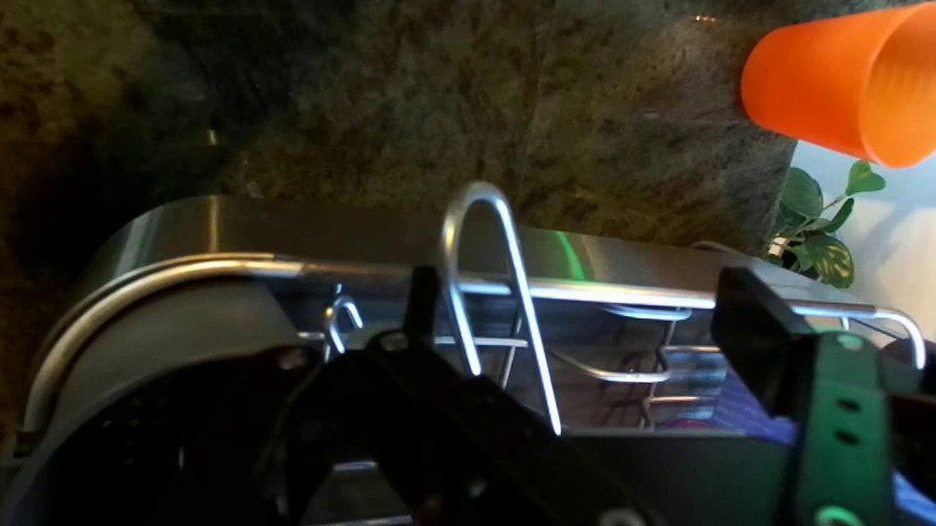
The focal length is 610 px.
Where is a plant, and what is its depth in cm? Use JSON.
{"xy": [805, 249], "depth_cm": 53.4}
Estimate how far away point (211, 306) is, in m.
0.141
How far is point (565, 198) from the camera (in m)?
0.326
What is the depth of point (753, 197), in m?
0.377
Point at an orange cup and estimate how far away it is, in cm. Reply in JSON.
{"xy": [856, 79], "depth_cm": 27.1}
